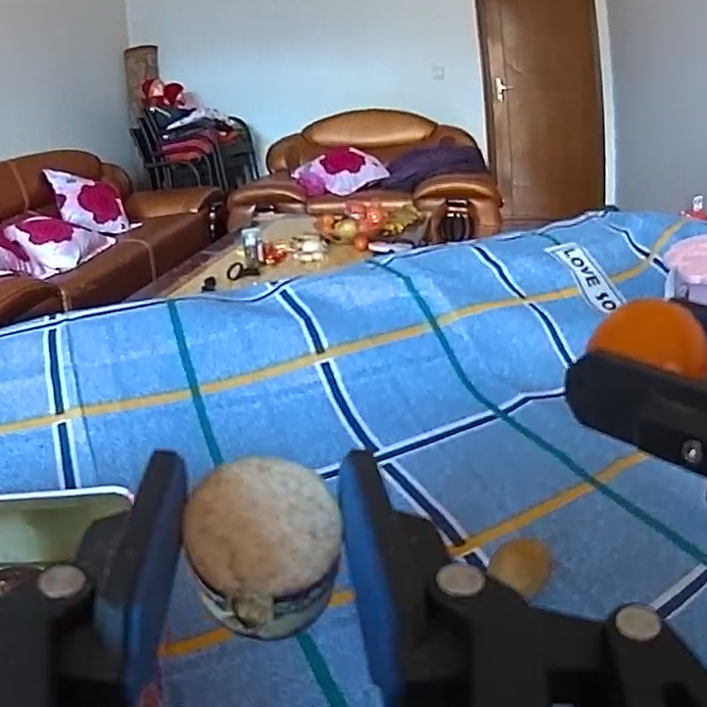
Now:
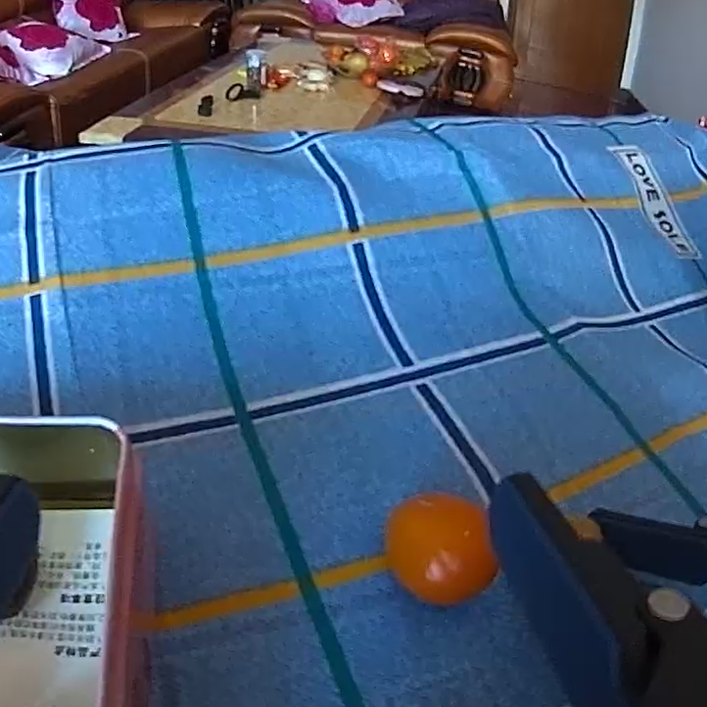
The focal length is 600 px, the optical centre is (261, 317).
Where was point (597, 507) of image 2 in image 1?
[548, 531]
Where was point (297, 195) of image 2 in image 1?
[269, 329]
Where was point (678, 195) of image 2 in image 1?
[618, 276]
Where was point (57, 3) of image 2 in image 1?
[60, 197]
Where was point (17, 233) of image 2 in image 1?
[43, 376]
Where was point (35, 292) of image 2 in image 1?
[61, 420]
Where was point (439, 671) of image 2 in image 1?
hidden
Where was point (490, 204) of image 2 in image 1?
[437, 315]
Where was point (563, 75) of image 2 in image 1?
[549, 206]
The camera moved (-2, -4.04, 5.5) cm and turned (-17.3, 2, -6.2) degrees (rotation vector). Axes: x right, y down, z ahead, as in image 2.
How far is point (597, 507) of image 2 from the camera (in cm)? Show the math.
Match in image 1: (548, 531)
Lens distortion: too large to triangulate
Depth by eye ≈ 19.5 cm
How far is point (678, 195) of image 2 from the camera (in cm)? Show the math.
Match in image 1: (618, 276)
Lens distortion: too large to triangulate
Depth by eye ≈ 34.9 cm
